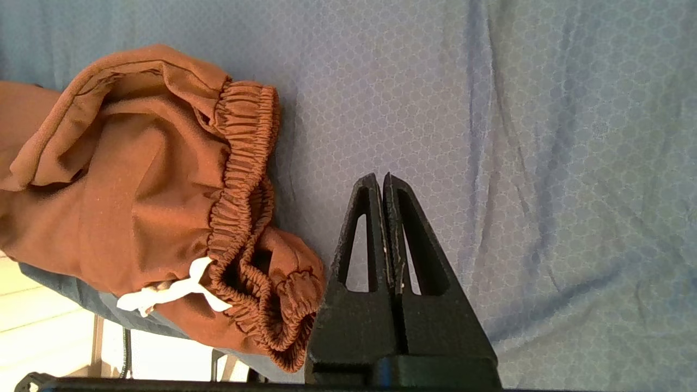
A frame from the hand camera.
farther from camera: the point at x=517, y=208 or the point at x=10, y=85? the point at x=10, y=85
How far back is the point at x=52, y=50 relative to the point at x=548, y=242, as seen by the camera? around 21.1 centimeters
does the point at x=427, y=167 sit further than 51 centimeters away from the lens no
How far away from the viewer does the point at x=609, y=42 sit? around 18.2 centimeters
If I'm looking through this camera, how far away is the point at x=474, y=143? around 21.7 centimeters
